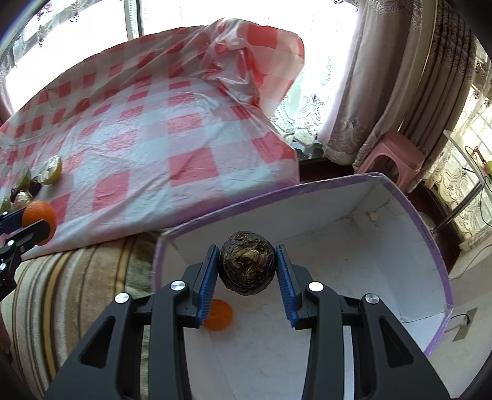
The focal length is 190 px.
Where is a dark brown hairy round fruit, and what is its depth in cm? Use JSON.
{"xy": [246, 262], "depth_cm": 10.2}
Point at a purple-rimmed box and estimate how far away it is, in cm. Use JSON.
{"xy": [353, 255], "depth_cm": 27.0}
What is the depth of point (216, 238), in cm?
20.8
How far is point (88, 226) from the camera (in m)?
0.16
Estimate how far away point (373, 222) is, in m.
0.27
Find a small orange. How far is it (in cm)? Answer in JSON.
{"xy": [219, 315], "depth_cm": 19.0}
